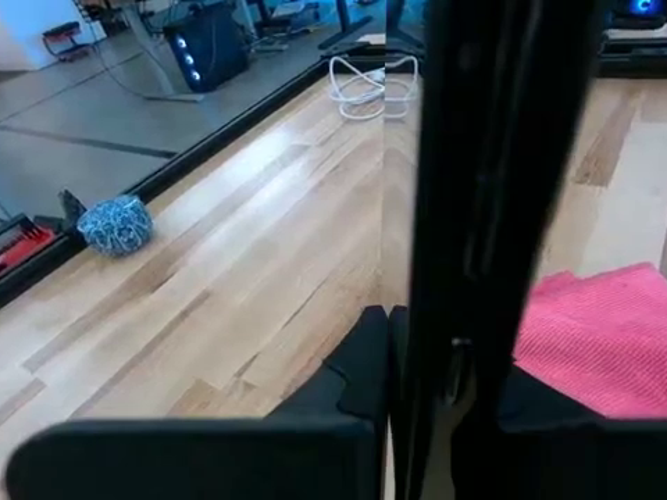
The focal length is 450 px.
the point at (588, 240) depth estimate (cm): 31
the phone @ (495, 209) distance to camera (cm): 5
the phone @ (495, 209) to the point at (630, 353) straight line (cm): 20
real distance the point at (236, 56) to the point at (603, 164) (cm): 398
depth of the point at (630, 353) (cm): 20
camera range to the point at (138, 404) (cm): 30
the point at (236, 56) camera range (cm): 388
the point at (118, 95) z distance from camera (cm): 413
